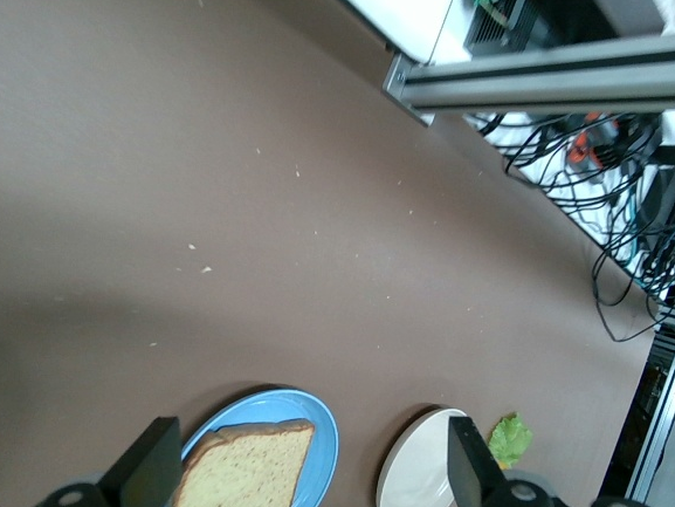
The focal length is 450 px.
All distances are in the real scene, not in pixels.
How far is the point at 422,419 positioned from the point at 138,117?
50.4 centimetres

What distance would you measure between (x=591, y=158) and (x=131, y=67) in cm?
67.2

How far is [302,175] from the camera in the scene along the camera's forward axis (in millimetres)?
432

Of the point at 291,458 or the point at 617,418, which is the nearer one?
the point at 291,458

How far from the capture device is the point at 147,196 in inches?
13.80

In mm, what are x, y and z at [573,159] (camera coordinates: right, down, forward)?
(364, -144, 687)

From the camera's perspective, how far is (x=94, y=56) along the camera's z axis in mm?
310

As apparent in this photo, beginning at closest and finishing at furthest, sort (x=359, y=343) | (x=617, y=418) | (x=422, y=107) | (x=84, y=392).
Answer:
(x=84, y=392) → (x=422, y=107) → (x=359, y=343) → (x=617, y=418)

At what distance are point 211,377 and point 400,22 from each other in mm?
373

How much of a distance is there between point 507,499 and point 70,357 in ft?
1.116

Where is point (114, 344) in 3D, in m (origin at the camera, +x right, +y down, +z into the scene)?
(-0.177, 0.072, 0.359)

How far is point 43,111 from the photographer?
0.981 ft

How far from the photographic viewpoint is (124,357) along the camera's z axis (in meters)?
0.366

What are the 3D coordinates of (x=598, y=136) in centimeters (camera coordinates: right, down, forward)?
(39.9, -17.9, 68.2)

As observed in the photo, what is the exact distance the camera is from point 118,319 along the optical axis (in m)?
0.357

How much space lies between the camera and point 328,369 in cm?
50.8

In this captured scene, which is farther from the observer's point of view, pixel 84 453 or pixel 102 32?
pixel 84 453

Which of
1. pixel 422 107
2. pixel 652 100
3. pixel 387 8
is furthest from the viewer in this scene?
pixel 422 107

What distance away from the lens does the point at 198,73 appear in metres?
0.354

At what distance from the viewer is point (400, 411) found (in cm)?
60.6

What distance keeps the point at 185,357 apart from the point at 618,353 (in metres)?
1.093

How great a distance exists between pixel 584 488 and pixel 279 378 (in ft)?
3.653
